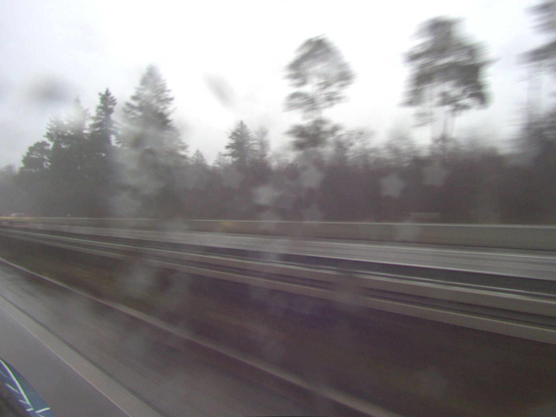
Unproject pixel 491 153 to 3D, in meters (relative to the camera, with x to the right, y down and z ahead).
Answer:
(15.09, -3.81, 23.96)

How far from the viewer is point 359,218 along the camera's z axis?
3.71 metres

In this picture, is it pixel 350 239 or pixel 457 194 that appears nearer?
pixel 350 239

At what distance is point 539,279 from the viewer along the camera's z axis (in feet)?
9.11

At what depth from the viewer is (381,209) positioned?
11.4 feet

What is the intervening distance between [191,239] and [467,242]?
4301mm

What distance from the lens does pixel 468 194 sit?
84.1 ft

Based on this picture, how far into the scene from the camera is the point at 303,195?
422cm

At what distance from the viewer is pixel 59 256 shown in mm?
11179

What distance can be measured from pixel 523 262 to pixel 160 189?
213ft

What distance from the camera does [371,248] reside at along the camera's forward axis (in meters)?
3.66

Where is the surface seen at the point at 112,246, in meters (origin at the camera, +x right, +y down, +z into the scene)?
(-3.47, 0.77, 7.40)

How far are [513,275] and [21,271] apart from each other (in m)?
10.5

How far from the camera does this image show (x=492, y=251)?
286 cm

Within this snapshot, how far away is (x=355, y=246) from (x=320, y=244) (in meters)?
0.47

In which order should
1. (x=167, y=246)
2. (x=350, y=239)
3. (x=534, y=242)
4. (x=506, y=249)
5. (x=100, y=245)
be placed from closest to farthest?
1. (x=534, y=242)
2. (x=506, y=249)
3. (x=350, y=239)
4. (x=167, y=246)
5. (x=100, y=245)

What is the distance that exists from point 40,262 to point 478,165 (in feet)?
98.5

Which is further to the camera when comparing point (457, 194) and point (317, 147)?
point (317, 147)

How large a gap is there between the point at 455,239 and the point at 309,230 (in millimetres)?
1626

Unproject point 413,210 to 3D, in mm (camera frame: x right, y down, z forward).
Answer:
(1311, 15, 3301)

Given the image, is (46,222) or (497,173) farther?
(497,173)

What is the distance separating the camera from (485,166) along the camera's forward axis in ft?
79.4

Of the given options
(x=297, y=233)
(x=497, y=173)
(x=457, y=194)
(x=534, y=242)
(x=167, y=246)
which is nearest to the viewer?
(x=534, y=242)
